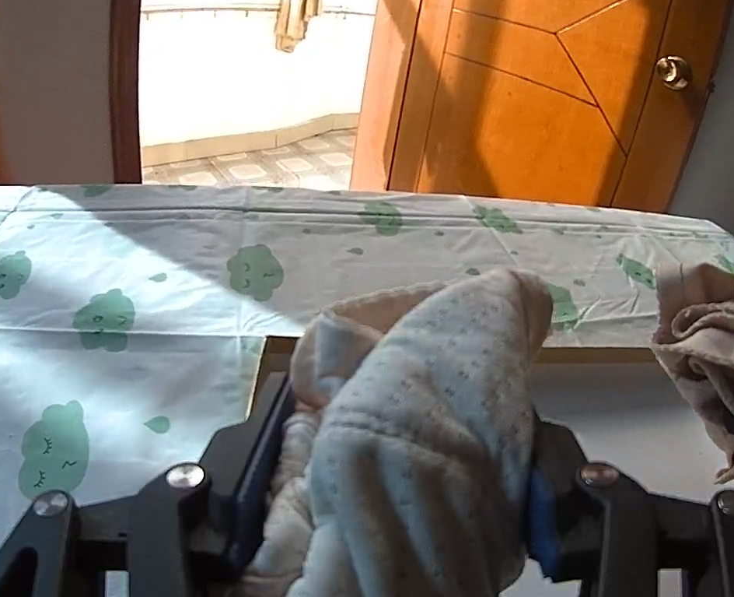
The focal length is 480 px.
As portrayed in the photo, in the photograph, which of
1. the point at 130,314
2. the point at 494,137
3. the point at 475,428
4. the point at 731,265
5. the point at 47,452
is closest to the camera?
the point at 475,428

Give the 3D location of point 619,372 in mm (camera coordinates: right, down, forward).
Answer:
(185, 58, 314)

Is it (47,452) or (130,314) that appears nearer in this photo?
(47,452)

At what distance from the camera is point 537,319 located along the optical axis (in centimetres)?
12.1

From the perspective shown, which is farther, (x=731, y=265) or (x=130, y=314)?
(x=731, y=265)

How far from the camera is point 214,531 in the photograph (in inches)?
3.03

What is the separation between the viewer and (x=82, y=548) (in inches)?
2.69

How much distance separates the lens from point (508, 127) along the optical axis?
1144 millimetres

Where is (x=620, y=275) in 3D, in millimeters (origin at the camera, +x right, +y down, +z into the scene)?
(261, -21, 443)

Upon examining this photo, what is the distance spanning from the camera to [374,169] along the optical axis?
1758 millimetres

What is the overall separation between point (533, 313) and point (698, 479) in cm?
24.3

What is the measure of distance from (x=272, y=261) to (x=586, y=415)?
0.860ft

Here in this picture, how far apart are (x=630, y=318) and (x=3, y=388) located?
0.49 metres

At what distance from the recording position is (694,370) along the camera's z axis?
0.20 meters

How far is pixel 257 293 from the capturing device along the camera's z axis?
34.3 centimetres

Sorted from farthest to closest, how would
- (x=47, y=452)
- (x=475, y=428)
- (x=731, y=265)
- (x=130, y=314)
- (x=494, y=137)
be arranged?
(x=494, y=137)
(x=731, y=265)
(x=130, y=314)
(x=47, y=452)
(x=475, y=428)

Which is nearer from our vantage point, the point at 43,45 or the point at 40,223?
the point at 40,223

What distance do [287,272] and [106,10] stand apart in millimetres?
752

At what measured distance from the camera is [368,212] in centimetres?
47.3

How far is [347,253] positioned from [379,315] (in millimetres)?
282

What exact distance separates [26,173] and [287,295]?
2.598 feet

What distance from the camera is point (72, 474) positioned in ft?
0.66

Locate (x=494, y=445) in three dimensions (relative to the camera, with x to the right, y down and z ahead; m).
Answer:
(0.024, 0.029, 0.088)
